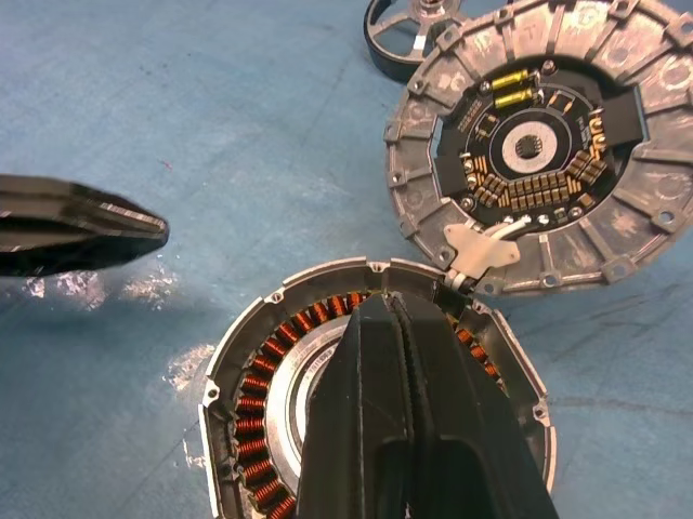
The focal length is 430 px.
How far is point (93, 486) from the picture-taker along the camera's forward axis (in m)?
0.14

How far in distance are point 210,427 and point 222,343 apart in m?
0.02

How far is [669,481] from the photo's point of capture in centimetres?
13.5

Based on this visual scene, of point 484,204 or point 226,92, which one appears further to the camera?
point 226,92

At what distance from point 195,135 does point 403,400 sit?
21.2 cm

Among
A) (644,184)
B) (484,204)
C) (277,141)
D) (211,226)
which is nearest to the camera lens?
(644,184)

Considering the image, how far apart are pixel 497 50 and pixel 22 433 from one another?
21.0 cm

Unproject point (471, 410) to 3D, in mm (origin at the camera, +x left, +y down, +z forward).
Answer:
(-19, 22, 61)

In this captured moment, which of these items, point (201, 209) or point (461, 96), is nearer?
point (461, 96)

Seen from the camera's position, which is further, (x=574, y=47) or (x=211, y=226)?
(x=211, y=226)

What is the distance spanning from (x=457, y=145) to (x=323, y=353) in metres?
0.08

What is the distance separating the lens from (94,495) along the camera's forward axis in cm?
14.0

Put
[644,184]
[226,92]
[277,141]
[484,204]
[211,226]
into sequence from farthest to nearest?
[226,92] → [277,141] → [211,226] → [484,204] → [644,184]

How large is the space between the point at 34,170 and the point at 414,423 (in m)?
0.25

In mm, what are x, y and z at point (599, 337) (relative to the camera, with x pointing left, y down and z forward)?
(-99, 30, 162)

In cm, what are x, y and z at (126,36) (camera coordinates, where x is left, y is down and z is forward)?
(15.0, -15.7, 29.6)

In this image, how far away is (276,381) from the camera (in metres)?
0.13

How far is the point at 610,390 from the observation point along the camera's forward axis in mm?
151

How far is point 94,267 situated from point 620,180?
0.17 meters

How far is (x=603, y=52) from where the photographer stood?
4.81 inches

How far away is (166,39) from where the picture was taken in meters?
0.29

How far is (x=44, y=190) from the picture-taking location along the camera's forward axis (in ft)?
0.42

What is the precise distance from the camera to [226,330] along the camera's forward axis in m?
0.17
